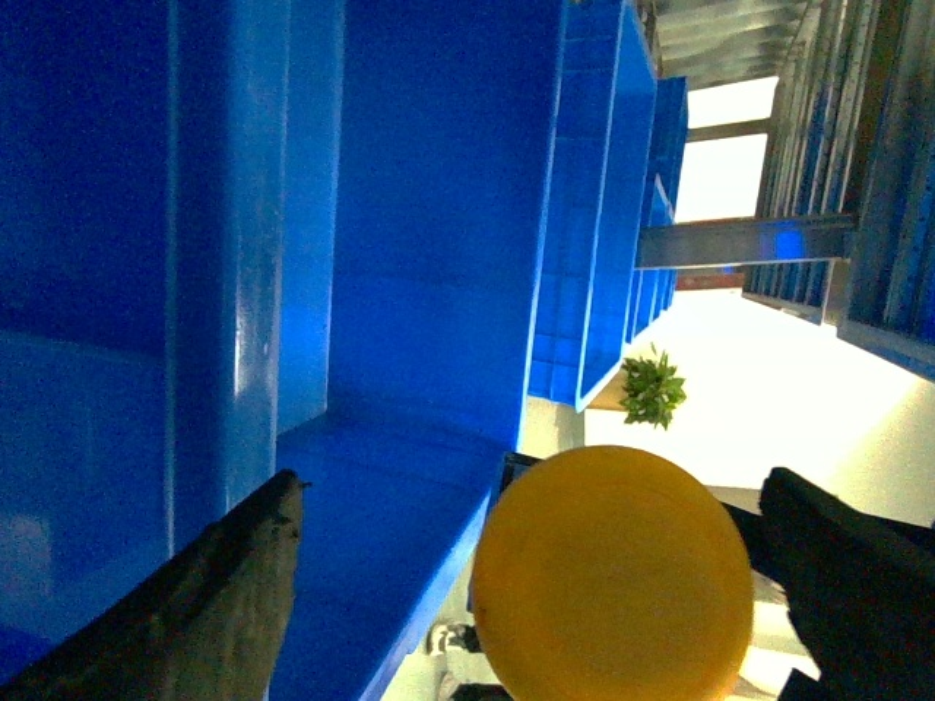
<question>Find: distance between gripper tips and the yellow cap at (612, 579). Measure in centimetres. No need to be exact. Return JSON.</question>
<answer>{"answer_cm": 2}</answer>
